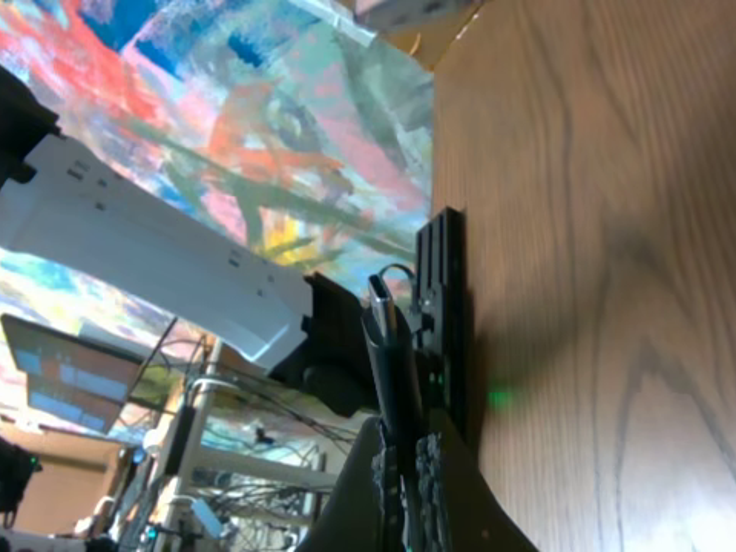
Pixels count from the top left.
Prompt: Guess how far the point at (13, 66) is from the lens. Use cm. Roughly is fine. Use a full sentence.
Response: Seen from the camera, the point at (13, 66) lies at a depth of 92 cm.

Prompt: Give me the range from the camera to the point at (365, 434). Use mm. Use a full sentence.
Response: The distance between the lens and the point at (365, 434) is 88 mm.

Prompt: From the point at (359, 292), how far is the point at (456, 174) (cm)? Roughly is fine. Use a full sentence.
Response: Taking depth into account, the point at (359, 292) and the point at (456, 174) are 85 cm apart.

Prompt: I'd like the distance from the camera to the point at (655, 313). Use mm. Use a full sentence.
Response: From the viewpoint of this photo, the point at (655, 313) is 294 mm away.

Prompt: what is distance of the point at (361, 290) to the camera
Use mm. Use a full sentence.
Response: From where the picture was taken, the point at (361, 290) is about 1406 mm away.

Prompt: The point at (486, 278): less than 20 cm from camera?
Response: nope

